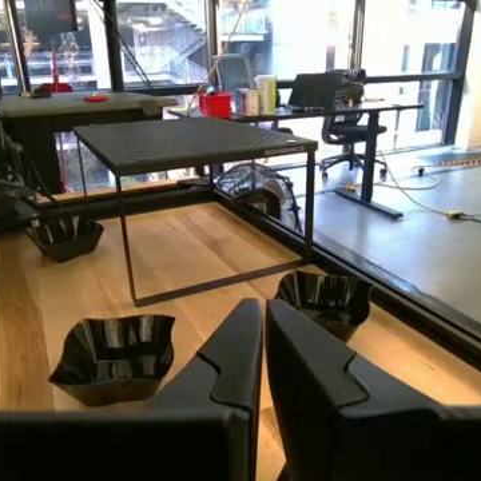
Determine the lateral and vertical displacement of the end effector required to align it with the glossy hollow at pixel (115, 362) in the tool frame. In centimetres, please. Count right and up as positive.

-10.2, -16.3

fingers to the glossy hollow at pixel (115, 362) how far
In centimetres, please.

28.0

